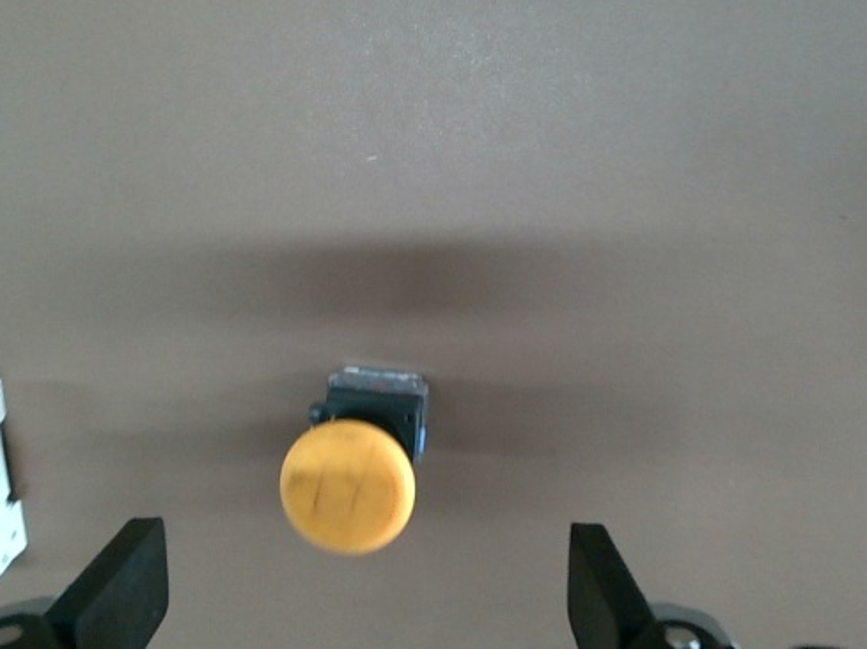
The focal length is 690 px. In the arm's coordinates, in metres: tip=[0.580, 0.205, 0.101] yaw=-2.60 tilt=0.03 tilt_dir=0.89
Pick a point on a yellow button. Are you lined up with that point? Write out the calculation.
Yellow button: pixel (346, 474)
Going straight down, the gripper lands at: (383, 488)
Offset right in the picture ≈ -0.011 m
Offset up in the picture ≈ 0.004 m
Picture right, in the arm's axes = (cos(yaw), sin(yaw)) = (cos(-2.60), sin(-2.60)) = (-0.857, -0.516)
Picture up, in the arm's axes = (-sin(yaw), cos(yaw)) = (0.516, -0.857)
Move = offset right × picture right + offset up × picture up = -0.011 × (-0.857, -0.516) + 0.004 × (0.516, -0.857) = (0.011, 0.002) m
New position = tip + move = (0.580, 0.205) + (0.011, 0.002) = (0.591, 0.207) m
Distance to move = √(0.011² + 0.002²) = 0.011 m
Lined up (within 0.02 m)? 0.011 < 0.02, so yes
